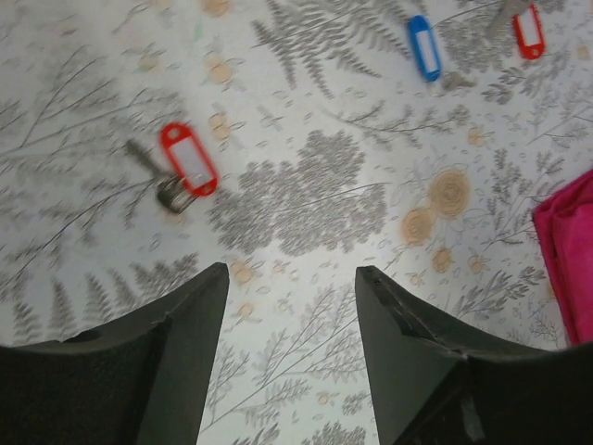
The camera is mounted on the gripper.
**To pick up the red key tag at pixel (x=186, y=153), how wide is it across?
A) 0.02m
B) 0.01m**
A)

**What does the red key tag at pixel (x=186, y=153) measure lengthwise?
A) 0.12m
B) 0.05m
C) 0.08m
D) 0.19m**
B)

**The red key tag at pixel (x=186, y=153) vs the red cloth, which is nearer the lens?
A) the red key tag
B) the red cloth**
A)

